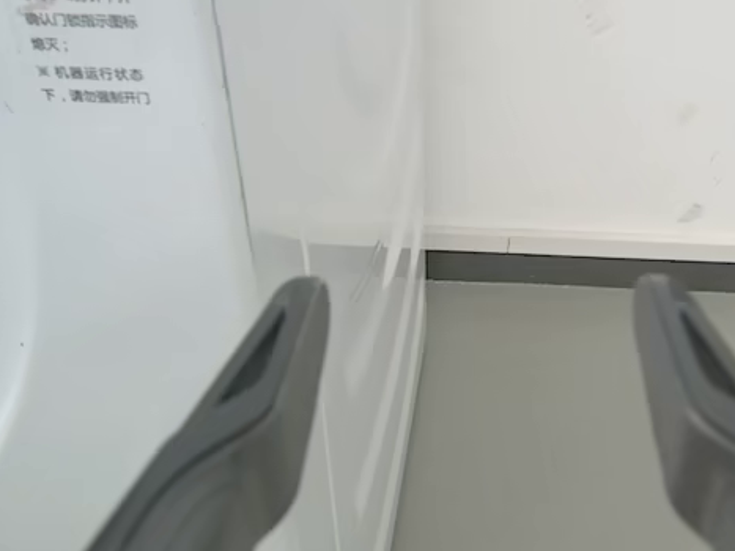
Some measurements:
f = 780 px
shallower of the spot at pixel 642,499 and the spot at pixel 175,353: spot at pixel 175,353
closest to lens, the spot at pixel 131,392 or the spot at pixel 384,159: spot at pixel 131,392
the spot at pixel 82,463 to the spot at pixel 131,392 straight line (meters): 0.046
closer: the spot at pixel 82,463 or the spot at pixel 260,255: spot at pixel 260,255
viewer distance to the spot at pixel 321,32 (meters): 0.315
